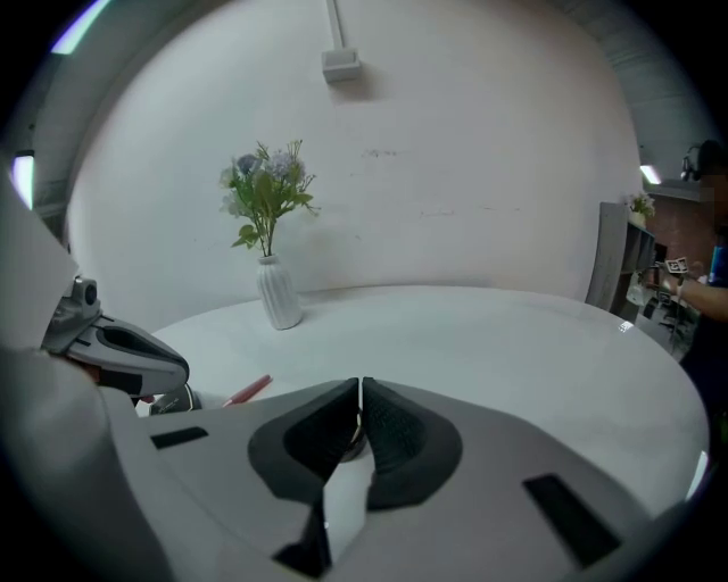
Estimate the camera's range to the spot at pixel (297, 351). A rough figure will do.
Answer: The depth is 223 millimeters.
Estimate how far from the lens the spot at pixel (423, 308) is. A rough figure will do.
Answer: The spot at pixel (423, 308) sits about 294 millimeters away.
The spot at pixel (374, 217) is how far from the camera? A rough figure will do.
Answer: 374 millimeters, roughly.
distance from the spot at pixel (472, 146) to the spot at pixel (423, 308)? A rough figure will do.
Answer: Around 415 millimeters.
